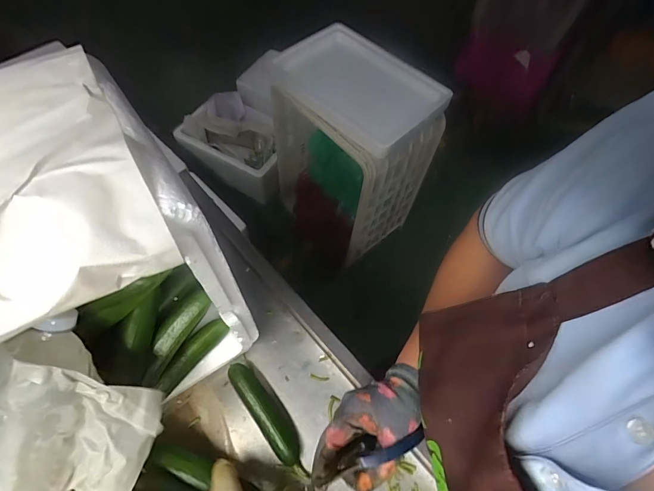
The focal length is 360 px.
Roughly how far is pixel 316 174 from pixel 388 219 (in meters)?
0.358

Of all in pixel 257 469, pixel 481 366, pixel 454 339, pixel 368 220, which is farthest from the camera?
pixel 368 220

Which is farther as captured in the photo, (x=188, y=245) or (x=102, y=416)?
(x=102, y=416)

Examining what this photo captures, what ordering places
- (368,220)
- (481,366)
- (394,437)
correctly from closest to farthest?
1. (481,366)
2. (394,437)
3. (368,220)

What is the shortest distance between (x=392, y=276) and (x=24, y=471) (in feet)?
4.343

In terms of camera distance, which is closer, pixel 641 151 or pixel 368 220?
pixel 641 151

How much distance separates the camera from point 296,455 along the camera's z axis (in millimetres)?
405

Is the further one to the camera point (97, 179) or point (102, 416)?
point (102, 416)

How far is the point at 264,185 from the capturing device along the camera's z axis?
1.445 meters

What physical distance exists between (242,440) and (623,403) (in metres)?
0.374

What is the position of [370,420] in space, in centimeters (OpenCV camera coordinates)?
(3.9, 15.9, 33.0)

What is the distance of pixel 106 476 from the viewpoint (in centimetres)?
30.0

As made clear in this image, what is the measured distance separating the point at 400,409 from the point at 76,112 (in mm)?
350

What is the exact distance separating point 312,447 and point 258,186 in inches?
45.40

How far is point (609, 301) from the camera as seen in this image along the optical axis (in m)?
0.205

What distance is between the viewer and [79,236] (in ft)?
0.645

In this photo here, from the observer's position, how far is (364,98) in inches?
38.83

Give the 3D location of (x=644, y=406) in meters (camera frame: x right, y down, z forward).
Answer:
(0.153, 0.077, 0.175)

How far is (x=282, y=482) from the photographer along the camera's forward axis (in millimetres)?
404

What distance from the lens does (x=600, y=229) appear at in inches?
8.49

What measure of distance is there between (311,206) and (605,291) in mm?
1248

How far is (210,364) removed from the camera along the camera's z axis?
0.431m

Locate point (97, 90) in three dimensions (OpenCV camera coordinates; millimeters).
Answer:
(-164, -111, 259)
